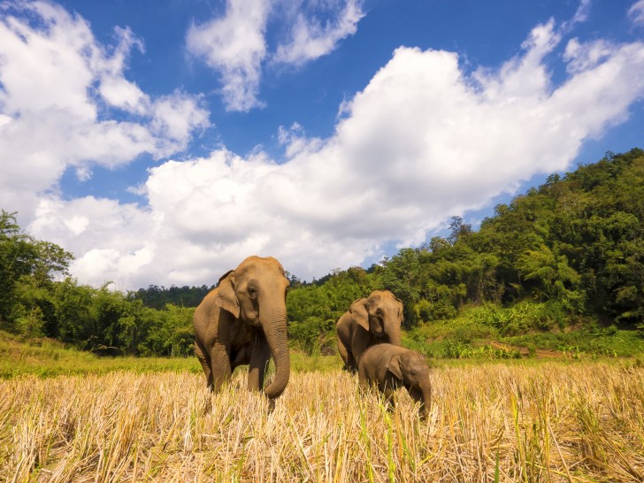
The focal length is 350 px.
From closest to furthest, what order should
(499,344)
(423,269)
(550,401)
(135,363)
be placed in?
(550,401)
(135,363)
(499,344)
(423,269)

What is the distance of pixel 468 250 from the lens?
72.3m

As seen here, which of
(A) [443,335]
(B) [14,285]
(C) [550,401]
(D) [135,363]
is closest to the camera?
(C) [550,401]

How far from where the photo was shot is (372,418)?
3.85m

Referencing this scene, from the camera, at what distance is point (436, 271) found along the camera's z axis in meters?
67.8

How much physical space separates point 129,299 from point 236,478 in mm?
49513

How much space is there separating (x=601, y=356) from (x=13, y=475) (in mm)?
32002

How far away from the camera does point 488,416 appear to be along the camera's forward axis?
3643mm

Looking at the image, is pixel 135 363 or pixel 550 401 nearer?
pixel 550 401

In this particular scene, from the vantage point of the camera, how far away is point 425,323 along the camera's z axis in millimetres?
61080

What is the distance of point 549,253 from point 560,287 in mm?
10735

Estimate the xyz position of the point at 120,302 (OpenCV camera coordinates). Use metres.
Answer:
(-23.52, 7.21, 39.55)

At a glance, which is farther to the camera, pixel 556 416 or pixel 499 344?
pixel 499 344

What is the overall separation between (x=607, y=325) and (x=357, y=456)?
4572 centimetres

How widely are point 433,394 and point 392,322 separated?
6.46 feet

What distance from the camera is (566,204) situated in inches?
2836

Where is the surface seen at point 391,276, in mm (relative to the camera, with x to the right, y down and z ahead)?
(12901, 6621, 65991)

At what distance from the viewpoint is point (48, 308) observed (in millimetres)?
36225

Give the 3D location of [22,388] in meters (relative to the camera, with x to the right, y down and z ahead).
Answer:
(-6.32, 3.11, 7.05)

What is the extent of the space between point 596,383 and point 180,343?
1626 inches

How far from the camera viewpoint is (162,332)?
41824 mm

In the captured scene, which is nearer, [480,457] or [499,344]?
[480,457]

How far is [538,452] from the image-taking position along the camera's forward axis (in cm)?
282
